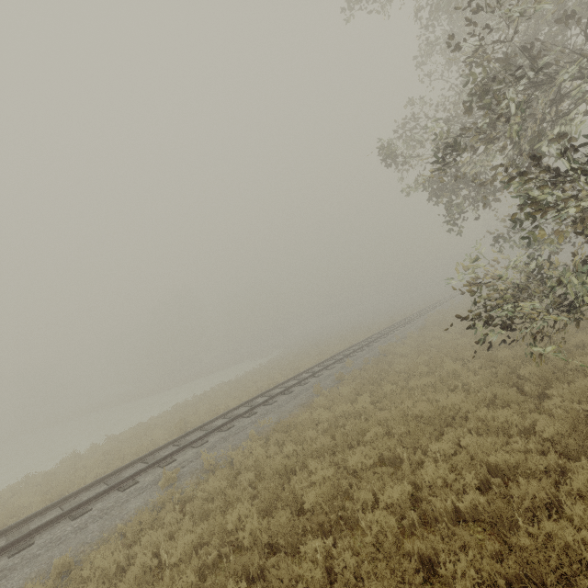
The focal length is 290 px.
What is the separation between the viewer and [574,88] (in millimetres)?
5898

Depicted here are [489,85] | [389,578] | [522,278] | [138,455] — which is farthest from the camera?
[138,455]

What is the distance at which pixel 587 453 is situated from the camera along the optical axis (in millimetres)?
5031

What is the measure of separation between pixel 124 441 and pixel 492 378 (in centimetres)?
1907

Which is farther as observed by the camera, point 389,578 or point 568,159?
point 568,159

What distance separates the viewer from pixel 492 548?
3873mm

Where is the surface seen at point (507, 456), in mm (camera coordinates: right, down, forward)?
(3789, 2876, 5215)

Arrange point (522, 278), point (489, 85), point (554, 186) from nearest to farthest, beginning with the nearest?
point (554, 186) → point (489, 85) → point (522, 278)

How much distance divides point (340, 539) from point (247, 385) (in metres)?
17.0

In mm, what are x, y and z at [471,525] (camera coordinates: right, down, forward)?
(2794, 3632, 4621)

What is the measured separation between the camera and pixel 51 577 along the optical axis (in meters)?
5.79

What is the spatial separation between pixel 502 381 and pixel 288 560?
8.03 meters

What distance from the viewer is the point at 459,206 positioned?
1112 centimetres

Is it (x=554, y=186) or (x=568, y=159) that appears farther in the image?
(x=554, y=186)

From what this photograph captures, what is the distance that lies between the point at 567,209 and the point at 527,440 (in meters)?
4.72

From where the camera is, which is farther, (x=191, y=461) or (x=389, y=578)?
(x=191, y=461)

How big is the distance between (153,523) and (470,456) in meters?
7.39

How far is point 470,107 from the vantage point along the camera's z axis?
586cm

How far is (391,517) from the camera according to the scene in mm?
4492

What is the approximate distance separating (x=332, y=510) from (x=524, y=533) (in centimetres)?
298
